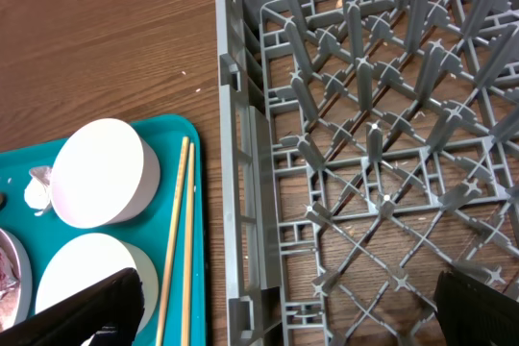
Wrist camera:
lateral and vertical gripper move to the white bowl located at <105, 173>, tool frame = 21.3 cm to the left, 7.8 cm down
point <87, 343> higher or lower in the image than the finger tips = lower
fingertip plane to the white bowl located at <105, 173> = 24.9 cm
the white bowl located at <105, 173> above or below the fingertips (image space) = above
